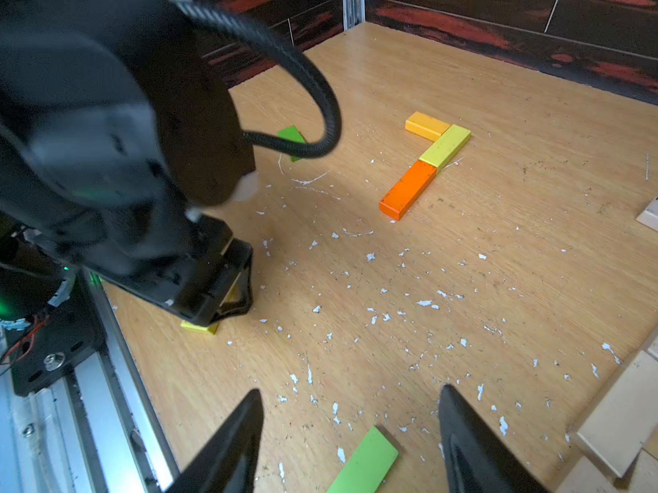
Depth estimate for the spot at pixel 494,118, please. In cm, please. 40.9 centimeters
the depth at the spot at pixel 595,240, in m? 0.276 meters
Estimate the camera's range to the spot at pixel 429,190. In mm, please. 345 millimeters
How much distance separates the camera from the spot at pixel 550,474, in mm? 185 millimeters
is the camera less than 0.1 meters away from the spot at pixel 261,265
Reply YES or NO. NO
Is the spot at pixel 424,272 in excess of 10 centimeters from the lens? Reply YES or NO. YES
